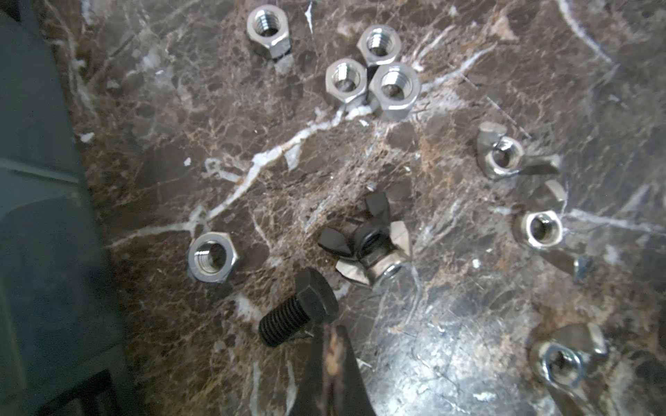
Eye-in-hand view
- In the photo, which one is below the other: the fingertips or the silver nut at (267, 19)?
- the fingertips
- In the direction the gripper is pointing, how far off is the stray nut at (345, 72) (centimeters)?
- 7.7 cm
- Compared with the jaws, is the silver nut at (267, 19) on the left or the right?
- left
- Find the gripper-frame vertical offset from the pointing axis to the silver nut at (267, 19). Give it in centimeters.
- up by 11.5 cm
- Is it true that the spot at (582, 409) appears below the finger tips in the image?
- yes
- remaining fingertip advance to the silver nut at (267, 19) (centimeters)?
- 9.3 cm
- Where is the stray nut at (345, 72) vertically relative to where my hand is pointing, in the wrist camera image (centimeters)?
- up by 9.1 cm
